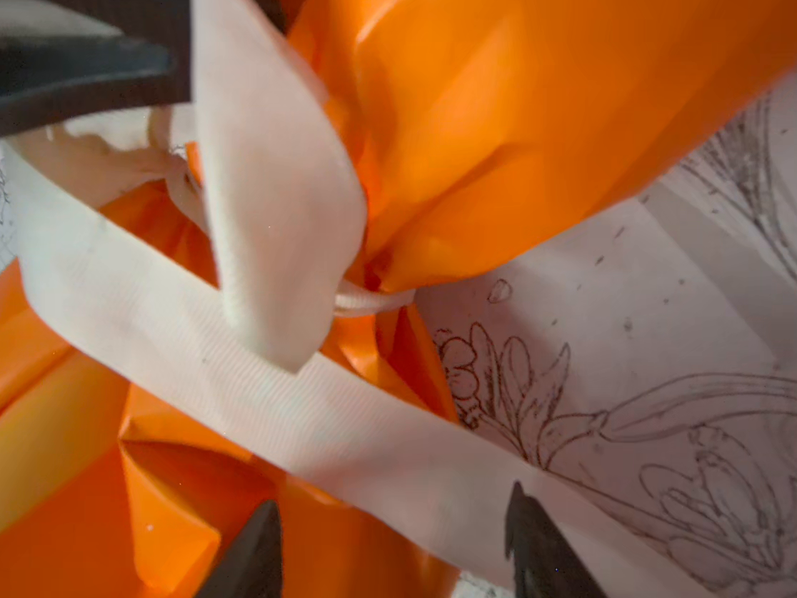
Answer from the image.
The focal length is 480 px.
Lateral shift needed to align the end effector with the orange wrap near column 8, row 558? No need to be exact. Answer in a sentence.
Seen from the wrist camera, the orange wrap near column 8, row 558 is offset from the fingertips by 7 cm to the left.
